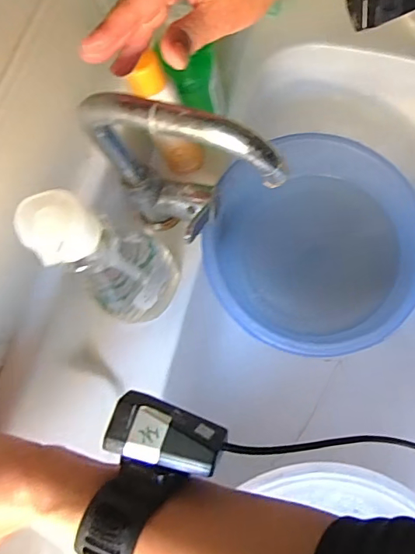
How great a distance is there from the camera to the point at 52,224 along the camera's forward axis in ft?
1.107

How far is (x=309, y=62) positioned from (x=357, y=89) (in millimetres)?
81

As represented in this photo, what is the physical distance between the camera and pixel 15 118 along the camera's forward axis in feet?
1.350

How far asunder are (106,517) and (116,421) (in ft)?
0.166

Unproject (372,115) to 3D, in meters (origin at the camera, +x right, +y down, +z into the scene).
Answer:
(0.252, -0.246, 0.618)

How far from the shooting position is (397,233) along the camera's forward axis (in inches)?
22.14

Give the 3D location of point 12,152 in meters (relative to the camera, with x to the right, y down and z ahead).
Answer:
(-0.152, -0.108, 0.417)

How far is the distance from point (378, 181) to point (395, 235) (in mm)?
77

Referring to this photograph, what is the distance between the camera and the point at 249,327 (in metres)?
0.514

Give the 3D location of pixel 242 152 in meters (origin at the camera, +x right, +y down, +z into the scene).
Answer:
(0.029, -0.092, 0.322)

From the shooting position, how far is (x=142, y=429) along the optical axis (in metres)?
0.299

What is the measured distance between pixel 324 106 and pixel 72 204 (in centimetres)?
44.7

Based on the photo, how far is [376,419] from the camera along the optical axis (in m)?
0.512

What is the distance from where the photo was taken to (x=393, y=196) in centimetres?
55.8

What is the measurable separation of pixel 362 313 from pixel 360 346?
7.1 centimetres

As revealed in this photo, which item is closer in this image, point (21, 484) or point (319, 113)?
point (21, 484)

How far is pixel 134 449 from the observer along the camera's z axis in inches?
11.82

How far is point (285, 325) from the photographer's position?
1.919 feet

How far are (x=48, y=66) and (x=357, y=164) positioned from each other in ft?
1.191
